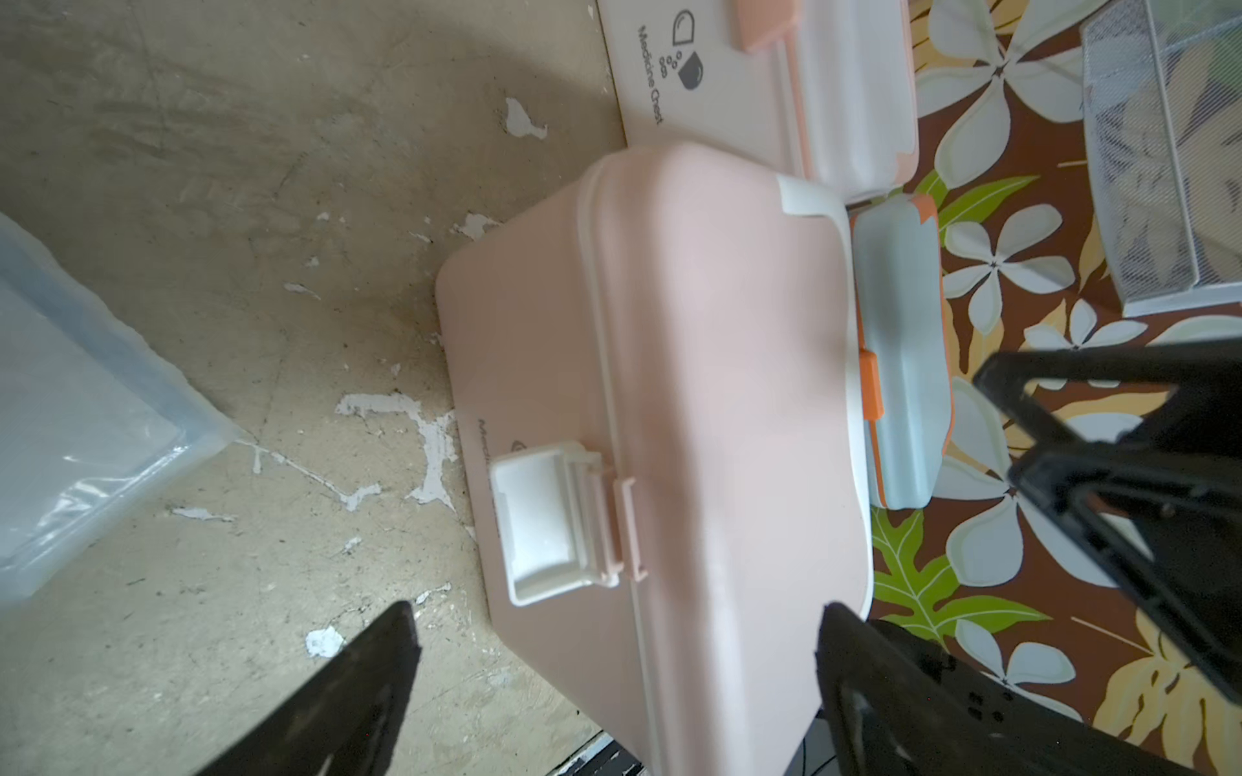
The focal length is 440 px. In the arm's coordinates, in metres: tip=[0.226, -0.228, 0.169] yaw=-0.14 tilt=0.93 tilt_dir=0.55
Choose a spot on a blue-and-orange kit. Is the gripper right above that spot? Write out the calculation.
Blue-and-orange kit: at (900, 349)
Spot straight below the gripper: (377, 514)
Offset right in the picture ≈ 0.275 m
Offset up in the picture ≈ 0.084 m
Picture right, in the arm's axes = (cos(yaw), sin(yaw)) = (cos(-0.14), sin(-0.14)) = (0.990, -0.140)
Picture up, in the arm's axes = (-sin(yaw), cos(yaw)) = (0.140, 0.990)
Move = offset right · picture right + offset up · picture up = 0.275 · (0.990, -0.140) + 0.084 · (0.140, 0.990) = (0.284, 0.045) m
New position = tip + move = (0.226, -0.228) + (0.284, 0.045) = (0.510, -0.183) m
Distance to move = √(0.284² + 0.045²) = 0.288 m
Lined up (within 0.02 m)? 0.288 ≥ 0.02, so no
